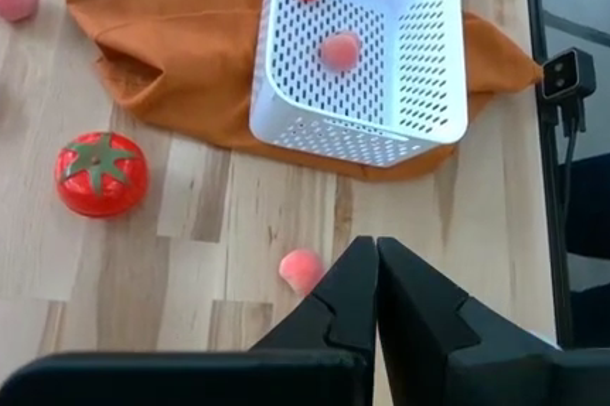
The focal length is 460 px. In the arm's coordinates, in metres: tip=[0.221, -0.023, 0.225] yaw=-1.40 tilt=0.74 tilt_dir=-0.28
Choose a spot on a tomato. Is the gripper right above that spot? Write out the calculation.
Tomato: pixel (101, 163)
Going straight down, the gripper lands at: (230, 305)
Offset right in the picture ≈ -0.089 m
Offset up in the picture ≈ 0.078 m
Picture right, in the arm's axes = (cos(yaw), sin(yaw)) = (cos(-1.40), sin(-1.40)) = (0.170, -0.985)
Picture up, in the arm's axes = (-sin(yaw), cos(yaw)) = (0.985, 0.170)
Move = offset right × picture right + offset up × picture up = -0.089 × (0.170, -0.985) + 0.078 × (0.985, 0.170) = (0.062, 0.101) m
New position = tip + move = (0.221, -0.023) + (0.062, 0.101) = (0.283, 0.078) m
Distance to move = √(0.062² + 0.101²) = 0.119 m
Lined up (within 0.02 m)? 0.119 ≥ 0.02, so no
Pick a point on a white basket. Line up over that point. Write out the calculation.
White basket: pixel (415, 98)
Going straight down, the gripper lands at: (230, 305)
Offset right in the picture ≈ 0.137 m
Offset up in the picture ≈ 0.168 m
Picture right, in the arm's axes = (cos(yaw), sin(yaw)) = (cos(-1.40), sin(-1.40)) = (0.170, -0.985)
Picture up, in the arm's axes = (-sin(yaw), cos(yaw)) = (0.985, 0.170)
Move = offset right × picture right + offset up × picture up = 0.137 × (0.170, -0.985) + 0.168 × (0.985, 0.170) = (0.189, -0.106) m
New position = tip + move = (0.221, -0.023) + (0.189, -0.106) = (0.410, -0.129) m
Distance to move = √(0.189² + (-0.106)²) = 0.217 m
Lined up to begin with (within 0.02 m)? 0.217 ≥ 0.02, so no
